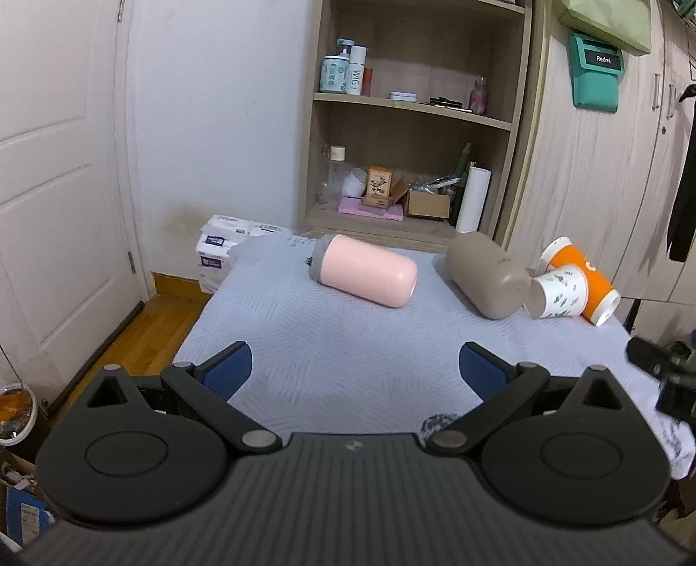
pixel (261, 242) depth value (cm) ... 48.4
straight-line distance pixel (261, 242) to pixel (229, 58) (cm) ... 83.1
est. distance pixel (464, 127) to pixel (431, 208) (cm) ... 29.8
